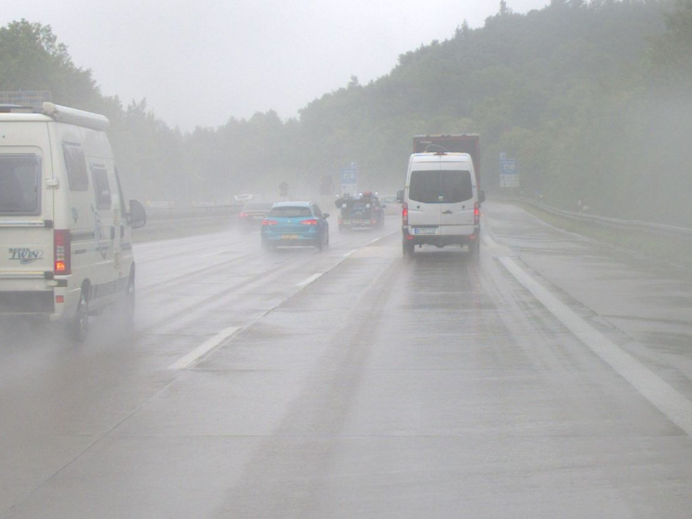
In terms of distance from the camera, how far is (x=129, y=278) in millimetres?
23585

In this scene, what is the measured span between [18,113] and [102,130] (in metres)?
2.65

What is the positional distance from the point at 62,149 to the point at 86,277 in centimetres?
133

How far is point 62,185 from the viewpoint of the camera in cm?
2021

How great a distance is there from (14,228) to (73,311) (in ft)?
3.16

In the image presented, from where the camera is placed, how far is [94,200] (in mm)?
21688

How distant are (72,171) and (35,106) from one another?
72cm

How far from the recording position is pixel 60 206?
66.2 ft

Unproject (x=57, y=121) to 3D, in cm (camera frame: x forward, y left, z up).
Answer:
(2039, 278, 132)

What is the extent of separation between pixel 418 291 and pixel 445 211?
207cm

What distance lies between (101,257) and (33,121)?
2.05m

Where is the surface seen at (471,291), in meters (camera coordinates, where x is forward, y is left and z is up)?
(52.00, -3.12, -0.79)

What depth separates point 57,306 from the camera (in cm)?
2016

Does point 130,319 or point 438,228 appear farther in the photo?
point 438,228

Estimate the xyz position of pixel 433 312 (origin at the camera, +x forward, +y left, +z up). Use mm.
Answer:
(51831, -2170, -1287)

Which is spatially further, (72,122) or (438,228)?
(438,228)

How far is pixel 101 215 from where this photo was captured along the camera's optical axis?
21.9 metres

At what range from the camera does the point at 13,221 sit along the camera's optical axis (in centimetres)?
2010

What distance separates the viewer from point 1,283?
20133 millimetres

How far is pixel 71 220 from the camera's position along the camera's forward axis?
20326 mm
